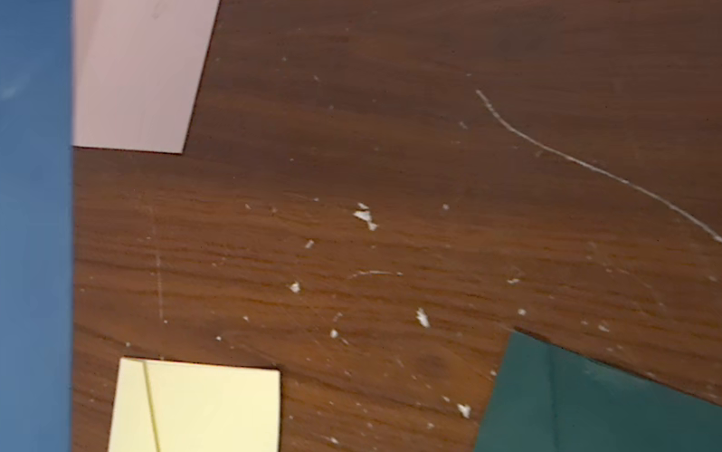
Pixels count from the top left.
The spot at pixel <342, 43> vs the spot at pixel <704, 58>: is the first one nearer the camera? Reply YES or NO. NO.
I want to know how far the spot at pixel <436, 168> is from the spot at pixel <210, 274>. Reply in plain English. The 3D distance between the spot at pixel <436, 168> and the spot at pixel <210, 274> comes to 15.0 centimeters.
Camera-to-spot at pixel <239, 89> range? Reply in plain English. The z-distance from the camera to the spot at pixel <239, 89> is 41.9 centimeters.
